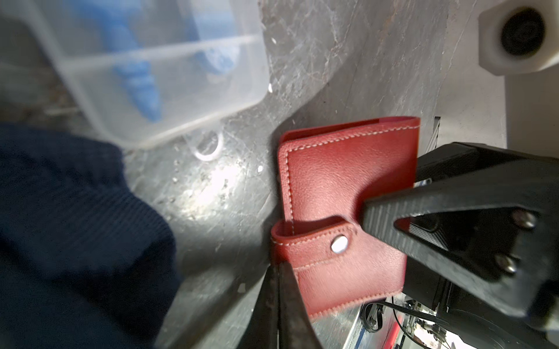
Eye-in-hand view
The camera is separated from the surface at x=229, y=173 by 7.1 centimetres.
Of the surface at x=192, y=154 and the surface at x=237, y=249, the one nearer the lens is the surface at x=192, y=154.
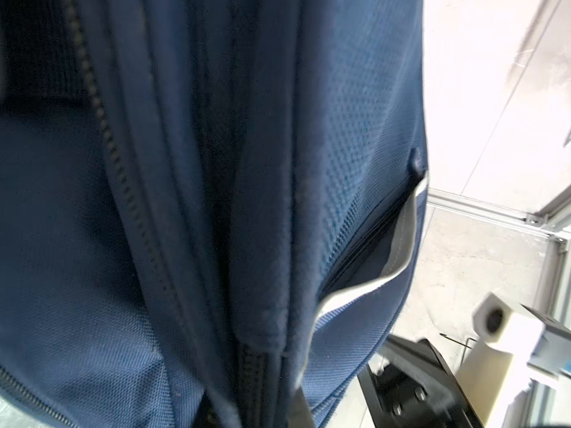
The camera is separated from the surface at x=564, y=295 by 73.6 centimetres.
Of the surface at x=555, y=193 and the surface at x=469, y=74, the one nearer the lens is the surface at x=469, y=74.
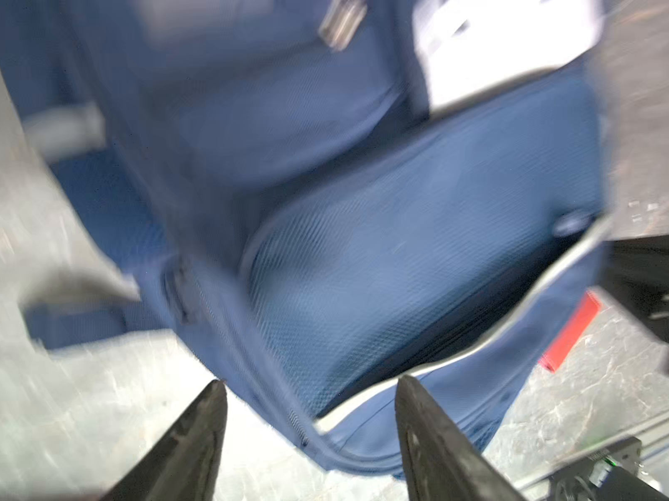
The camera is separated from the surface at x=83, y=373 by 17.8 centimetres.
Of the surface at x=456, y=196 and the surface at x=38, y=467, the one nearer the lens is the surface at x=456, y=196.
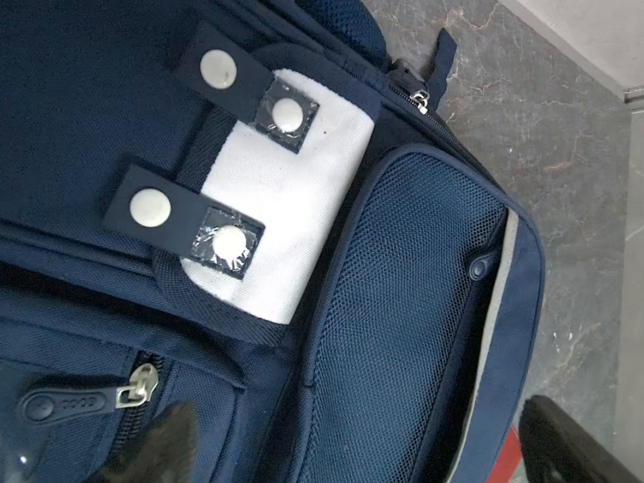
The camera is separated from the surface at x=65, y=258 by 14.7 centimetres.
Of the surface at x=183, y=212 and the surface at x=399, y=95, the one nearer the lens is the surface at x=183, y=212.
